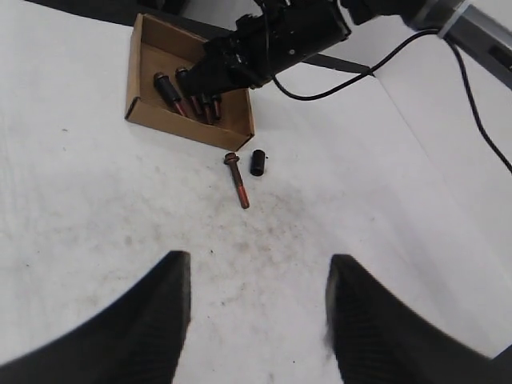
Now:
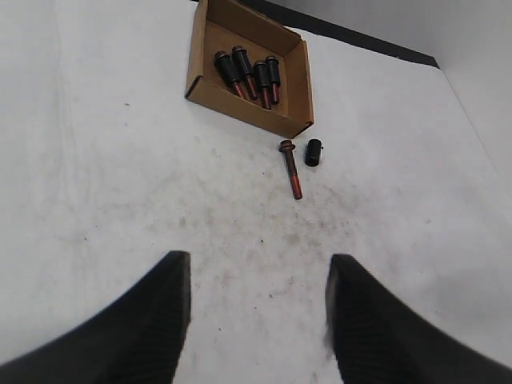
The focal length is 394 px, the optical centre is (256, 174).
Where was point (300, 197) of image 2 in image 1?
[247, 206]
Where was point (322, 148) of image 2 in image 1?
[266, 158]
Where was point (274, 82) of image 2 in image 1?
[214, 99]
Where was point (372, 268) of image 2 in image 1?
[322, 267]
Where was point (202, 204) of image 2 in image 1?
[149, 221]
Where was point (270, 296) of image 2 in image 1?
[223, 303]
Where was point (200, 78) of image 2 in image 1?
[138, 99]
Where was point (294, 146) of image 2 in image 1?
[238, 158]
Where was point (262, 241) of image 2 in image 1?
[211, 251]
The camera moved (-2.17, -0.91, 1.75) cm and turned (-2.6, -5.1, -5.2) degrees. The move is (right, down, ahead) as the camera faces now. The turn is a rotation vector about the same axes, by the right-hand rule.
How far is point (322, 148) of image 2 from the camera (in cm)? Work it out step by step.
In image 1: (266, 158)
Lens distortion: small
Without the rotation = (266, 158) rotated by (2.6, 5.1, 5.2) degrees = (304, 142)
Disparity in x = 304 - 322 = -18 px
Pixels from centre = 304 - 256 = 48 px
Depth = (focal length * move right - pixels from centre * move ahead) / disparity = (394 * (-2.17) - 48 * 1.75) / (-18) = (-854.98 - 84) / (-18) = -938.98 / (-18) = 52.2 cm
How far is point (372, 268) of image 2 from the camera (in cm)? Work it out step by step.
In image 1: (322, 267)
Lens distortion: small
Without the rotation = (322, 267) rotated by (2.6, 5.1, 5.2) degrees = (350, 257)
Disparity in x = 350 - 372 = -22 px
Pixels from centre = 350 - 256 = 94 px
Depth = (focal length * move right - pixels from centre * move ahead) / disparity = (394 * (-2.17) - 94 * 1.75) / (-22) = (-854.98 - 164.5) / (-22) = -1019.48 / (-22) = 46.3 cm
